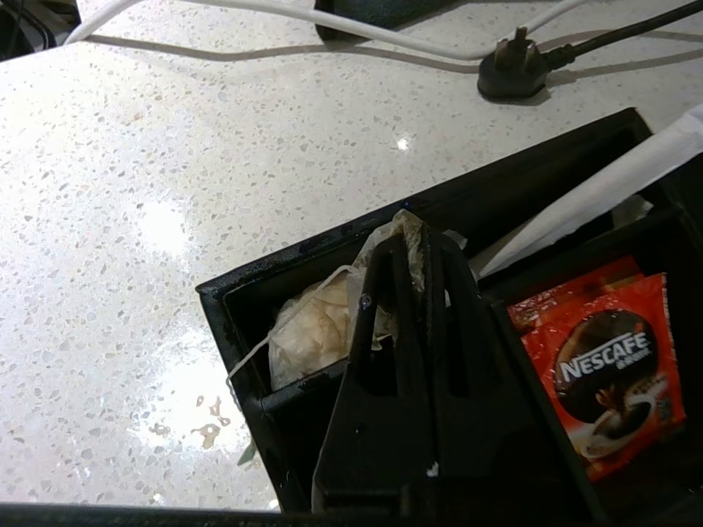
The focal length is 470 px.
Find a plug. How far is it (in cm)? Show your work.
Location: (512, 68)
Opposite edges: (495, 50), (530, 96)
Size in pixels = sqrt((530 - 495)**2 + (96 - 50)**2) = 58 px
Real size ~ 3.4 cm
Distance = focal length * real size / size in pixels = 470 * 3.4 / 58 = 27.6 cm
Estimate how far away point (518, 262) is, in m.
0.171
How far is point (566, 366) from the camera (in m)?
0.172
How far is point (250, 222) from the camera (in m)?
0.237
